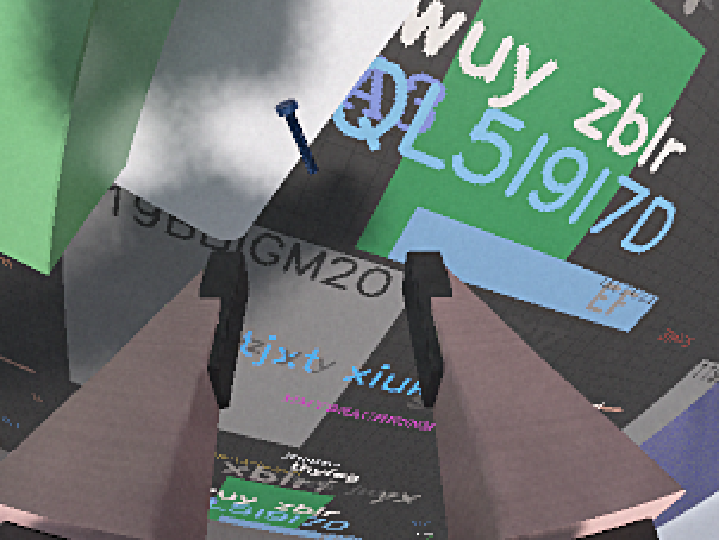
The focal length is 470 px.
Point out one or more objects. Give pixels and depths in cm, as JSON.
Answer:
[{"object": "bolt", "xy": [296, 134], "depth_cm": 15.0}]

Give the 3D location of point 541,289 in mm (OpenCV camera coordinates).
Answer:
(85, 10, 209)

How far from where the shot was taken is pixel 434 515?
40.7cm

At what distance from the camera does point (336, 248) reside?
190 mm

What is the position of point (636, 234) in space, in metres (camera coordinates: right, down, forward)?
(0.127, -0.013, 0.190)

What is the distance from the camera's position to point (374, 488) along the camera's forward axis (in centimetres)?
35.5

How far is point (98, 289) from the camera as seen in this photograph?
0.670ft

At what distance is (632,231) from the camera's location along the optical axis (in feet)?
0.619

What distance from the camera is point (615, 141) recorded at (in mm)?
159

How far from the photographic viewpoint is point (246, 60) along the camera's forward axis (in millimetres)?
137

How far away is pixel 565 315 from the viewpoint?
0.222 meters
